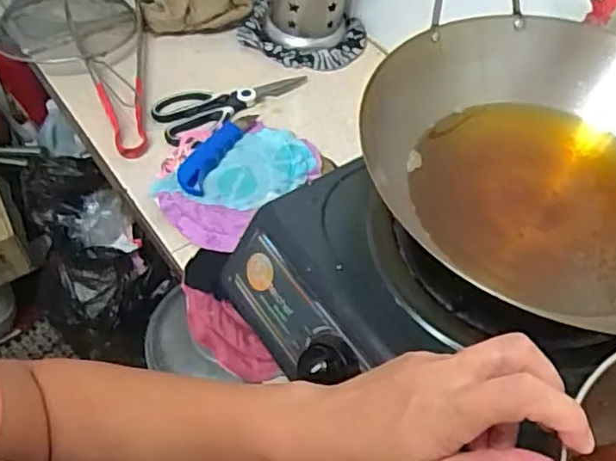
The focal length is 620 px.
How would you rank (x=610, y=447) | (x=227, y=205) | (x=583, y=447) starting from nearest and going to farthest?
(x=583, y=447)
(x=610, y=447)
(x=227, y=205)

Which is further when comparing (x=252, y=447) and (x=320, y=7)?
(x=320, y=7)

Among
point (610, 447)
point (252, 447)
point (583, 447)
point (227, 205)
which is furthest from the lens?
point (227, 205)

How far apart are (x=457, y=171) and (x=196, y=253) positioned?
0.891 ft

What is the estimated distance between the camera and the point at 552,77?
53.9cm

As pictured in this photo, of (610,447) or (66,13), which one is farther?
(66,13)

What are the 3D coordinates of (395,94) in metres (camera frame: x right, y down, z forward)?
(0.072, -0.113, 0.508)

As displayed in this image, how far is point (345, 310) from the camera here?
485mm

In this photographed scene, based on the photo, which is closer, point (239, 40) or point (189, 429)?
point (189, 429)

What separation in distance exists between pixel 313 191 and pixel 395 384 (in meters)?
0.255

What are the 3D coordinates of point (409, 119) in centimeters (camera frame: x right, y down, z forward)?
(8.5, -9.4, 51.7)

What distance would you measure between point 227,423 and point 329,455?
0.204 ft

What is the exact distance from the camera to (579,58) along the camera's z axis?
53.0 centimetres

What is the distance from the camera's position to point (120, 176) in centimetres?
67.3

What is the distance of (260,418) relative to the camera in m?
0.331

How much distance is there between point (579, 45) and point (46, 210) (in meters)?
0.944

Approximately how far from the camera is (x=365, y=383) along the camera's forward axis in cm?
32.9

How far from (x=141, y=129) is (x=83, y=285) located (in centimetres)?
50.8

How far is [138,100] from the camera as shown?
0.702 metres

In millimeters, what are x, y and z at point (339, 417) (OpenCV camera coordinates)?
(16, 95, 313)

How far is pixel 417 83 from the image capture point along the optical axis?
52.4cm

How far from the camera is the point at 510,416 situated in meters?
0.273
